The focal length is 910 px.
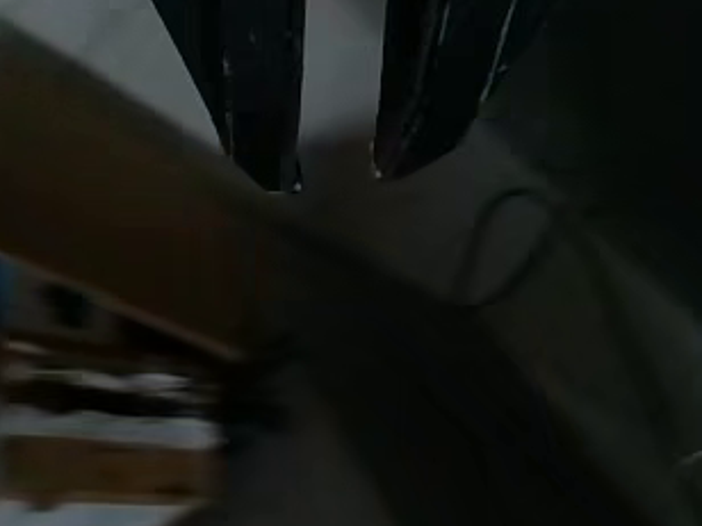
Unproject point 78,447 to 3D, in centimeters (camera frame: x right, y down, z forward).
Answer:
(-19.8, 13.4, 63.2)

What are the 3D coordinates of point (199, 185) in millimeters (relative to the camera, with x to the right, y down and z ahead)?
(-154, -78, 894)

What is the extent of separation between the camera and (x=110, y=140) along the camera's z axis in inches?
32.79

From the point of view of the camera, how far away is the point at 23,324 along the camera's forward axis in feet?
2.129

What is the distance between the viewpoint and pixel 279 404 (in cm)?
74.9

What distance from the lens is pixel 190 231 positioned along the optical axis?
32.58 inches

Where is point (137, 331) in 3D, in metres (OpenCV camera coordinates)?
(-0.176, 0.056, 0.724)

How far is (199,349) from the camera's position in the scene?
0.755m

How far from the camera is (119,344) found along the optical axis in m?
0.701

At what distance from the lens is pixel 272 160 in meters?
0.096

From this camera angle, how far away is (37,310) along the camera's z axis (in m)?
0.666

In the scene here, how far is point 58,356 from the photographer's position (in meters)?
0.649
